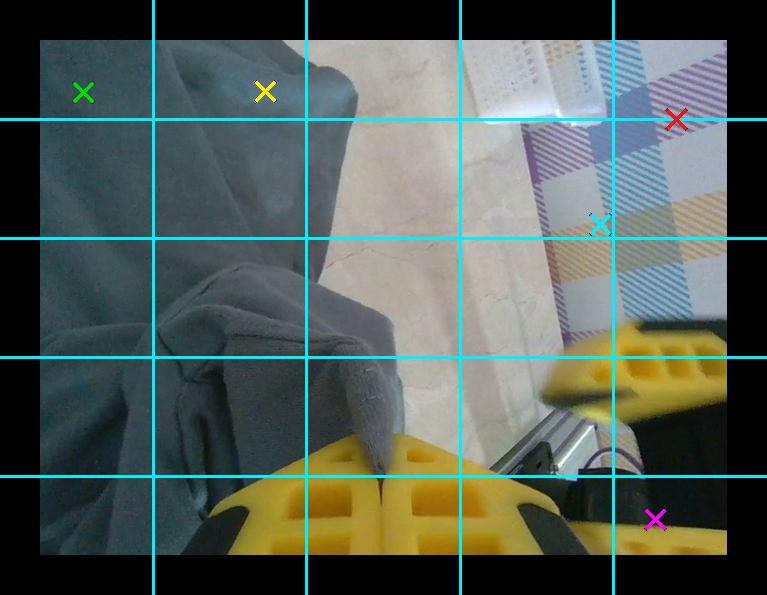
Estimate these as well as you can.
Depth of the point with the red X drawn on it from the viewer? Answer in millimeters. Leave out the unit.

597

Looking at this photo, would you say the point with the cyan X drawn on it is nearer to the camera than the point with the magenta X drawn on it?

nope

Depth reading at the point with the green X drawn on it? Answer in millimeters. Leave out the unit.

203

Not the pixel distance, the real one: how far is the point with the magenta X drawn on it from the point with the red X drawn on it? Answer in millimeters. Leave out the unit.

622

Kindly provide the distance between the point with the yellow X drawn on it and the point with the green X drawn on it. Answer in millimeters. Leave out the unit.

118

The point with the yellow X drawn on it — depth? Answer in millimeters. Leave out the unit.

293

